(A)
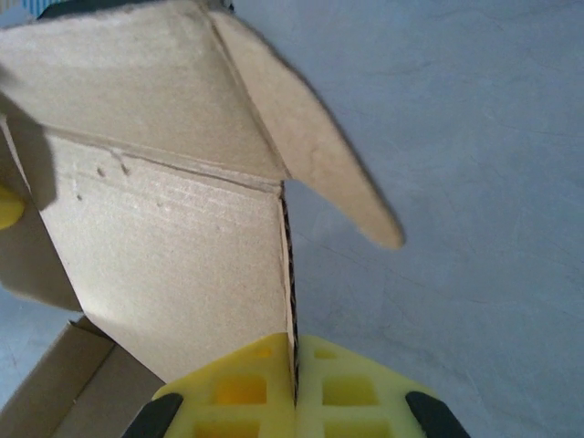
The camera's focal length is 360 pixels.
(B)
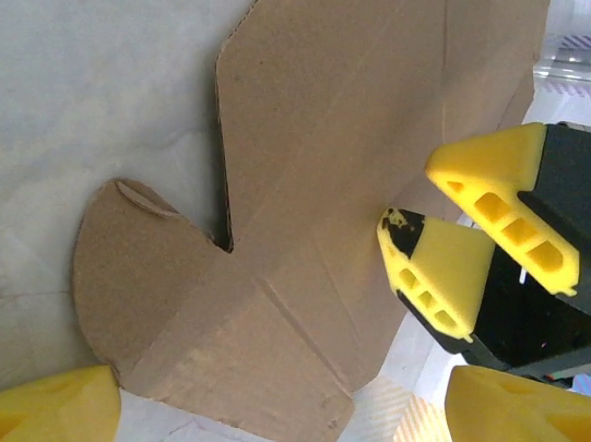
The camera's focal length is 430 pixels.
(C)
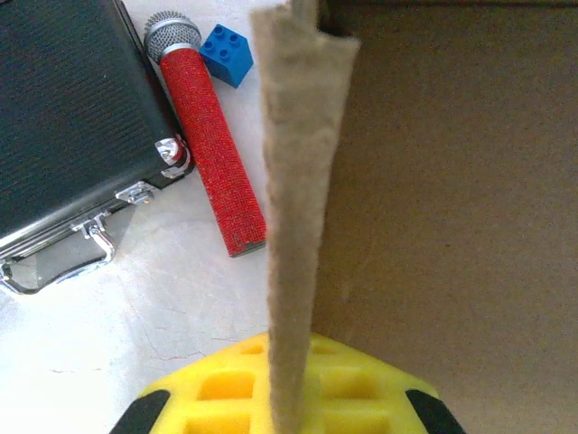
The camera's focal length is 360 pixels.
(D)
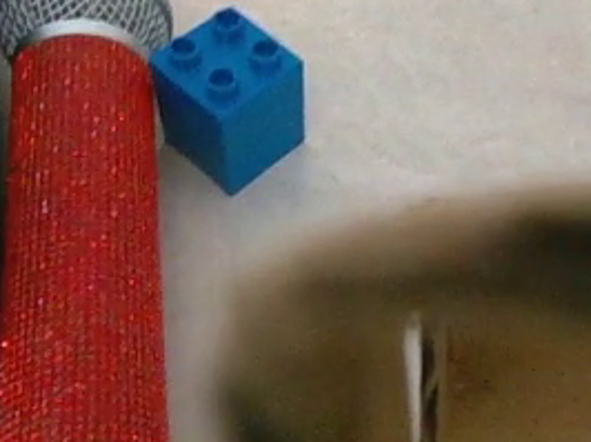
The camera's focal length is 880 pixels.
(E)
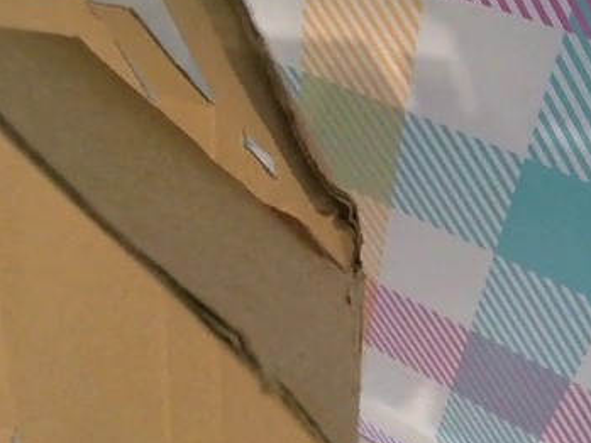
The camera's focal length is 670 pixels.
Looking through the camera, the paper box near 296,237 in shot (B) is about 0.145 m away.
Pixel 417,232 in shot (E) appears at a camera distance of 0.513 m.
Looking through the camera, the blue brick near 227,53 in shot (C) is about 0.304 m away.
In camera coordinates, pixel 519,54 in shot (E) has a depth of 0.386 m.
